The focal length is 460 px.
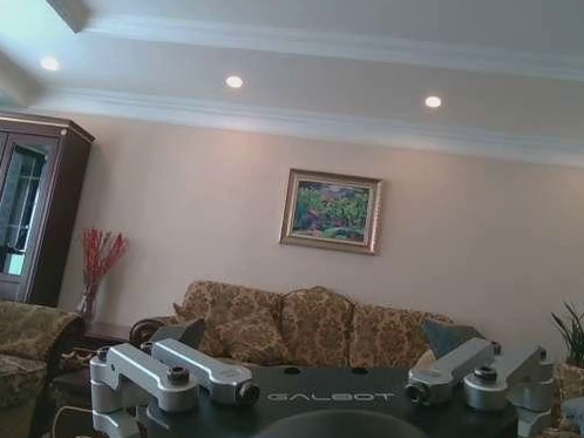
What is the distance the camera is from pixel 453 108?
3602mm

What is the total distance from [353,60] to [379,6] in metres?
0.431

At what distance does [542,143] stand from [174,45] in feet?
10.100

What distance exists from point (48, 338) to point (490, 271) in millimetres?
3167

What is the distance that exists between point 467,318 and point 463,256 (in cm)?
61.7

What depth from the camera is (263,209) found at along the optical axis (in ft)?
12.849

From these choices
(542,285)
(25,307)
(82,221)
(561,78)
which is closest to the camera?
(25,307)

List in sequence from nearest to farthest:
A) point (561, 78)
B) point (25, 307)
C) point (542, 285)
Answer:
1. point (25, 307)
2. point (561, 78)
3. point (542, 285)

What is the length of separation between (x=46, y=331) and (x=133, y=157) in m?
2.078

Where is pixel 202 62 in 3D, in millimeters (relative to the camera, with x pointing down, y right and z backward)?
(-1162, -668, -3422)

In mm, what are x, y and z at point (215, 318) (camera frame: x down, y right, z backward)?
(729, -562, -3360)

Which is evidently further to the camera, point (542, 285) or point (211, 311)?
point (542, 285)

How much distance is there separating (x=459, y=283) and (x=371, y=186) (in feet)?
3.497

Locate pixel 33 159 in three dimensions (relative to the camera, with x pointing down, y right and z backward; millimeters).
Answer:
(-487, -2101, -3716)

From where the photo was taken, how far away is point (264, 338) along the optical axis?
3.210 metres

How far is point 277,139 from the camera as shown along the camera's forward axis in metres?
4.030

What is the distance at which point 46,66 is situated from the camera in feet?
12.539

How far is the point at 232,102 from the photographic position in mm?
4035

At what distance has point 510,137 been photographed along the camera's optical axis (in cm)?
389.6

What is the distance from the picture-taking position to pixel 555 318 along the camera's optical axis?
133.64 inches

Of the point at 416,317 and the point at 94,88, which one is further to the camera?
the point at 94,88

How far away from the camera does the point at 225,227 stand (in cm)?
390.5
